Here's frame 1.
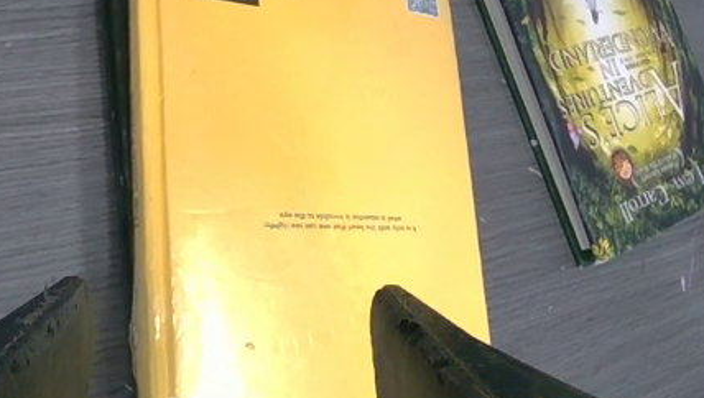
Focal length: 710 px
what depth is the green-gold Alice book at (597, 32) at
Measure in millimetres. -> 419 millimetres.
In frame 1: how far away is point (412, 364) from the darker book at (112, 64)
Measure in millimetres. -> 196 millimetres.
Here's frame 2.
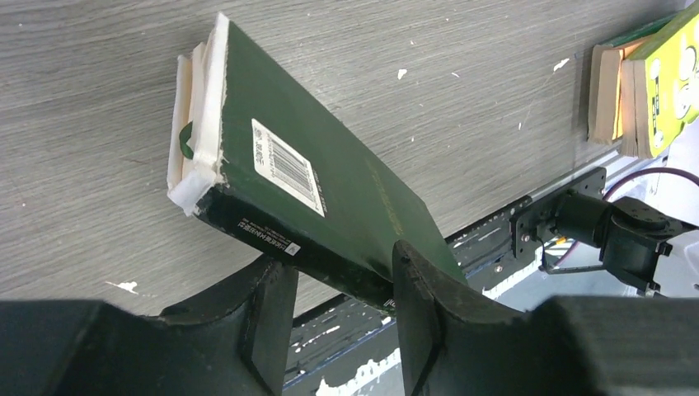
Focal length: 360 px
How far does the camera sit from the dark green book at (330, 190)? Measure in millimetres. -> 141 millimetres.
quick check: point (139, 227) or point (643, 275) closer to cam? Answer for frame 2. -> Point (139, 227).
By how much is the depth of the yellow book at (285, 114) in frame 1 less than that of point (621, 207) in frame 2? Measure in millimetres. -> 157 millimetres.
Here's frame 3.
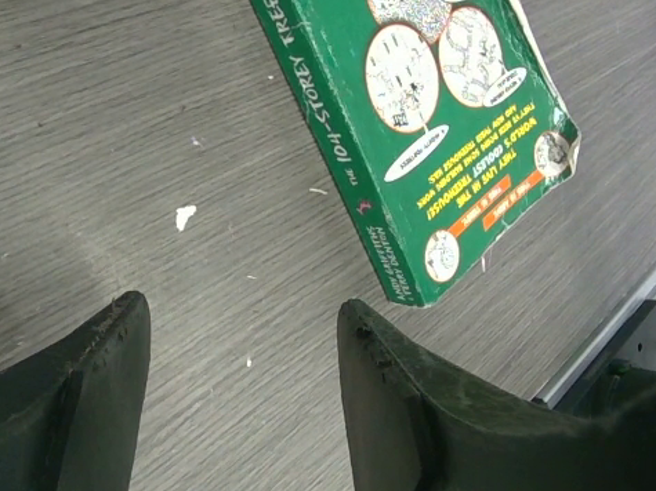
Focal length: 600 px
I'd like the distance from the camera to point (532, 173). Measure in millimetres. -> 307 millimetres.
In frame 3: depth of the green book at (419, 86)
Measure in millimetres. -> 257 millimetres.
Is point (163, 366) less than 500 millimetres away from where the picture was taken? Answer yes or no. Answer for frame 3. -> Yes.
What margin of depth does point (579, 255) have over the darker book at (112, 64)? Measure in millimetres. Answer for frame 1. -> 124 millimetres.
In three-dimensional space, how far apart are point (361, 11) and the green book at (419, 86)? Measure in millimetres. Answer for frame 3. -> 41 millimetres.
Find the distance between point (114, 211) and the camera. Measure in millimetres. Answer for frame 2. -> 241 millimetres.
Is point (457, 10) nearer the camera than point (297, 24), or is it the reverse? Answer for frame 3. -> Point (297, 24).
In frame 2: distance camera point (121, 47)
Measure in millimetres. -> 215 millimetres.
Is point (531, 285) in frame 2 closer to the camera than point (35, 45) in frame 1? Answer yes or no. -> No.
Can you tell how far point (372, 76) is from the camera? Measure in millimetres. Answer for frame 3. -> 239 millimetres.
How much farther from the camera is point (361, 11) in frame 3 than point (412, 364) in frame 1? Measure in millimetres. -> 119 millimetres.
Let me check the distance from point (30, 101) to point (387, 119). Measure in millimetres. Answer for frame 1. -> 139 millimetres.
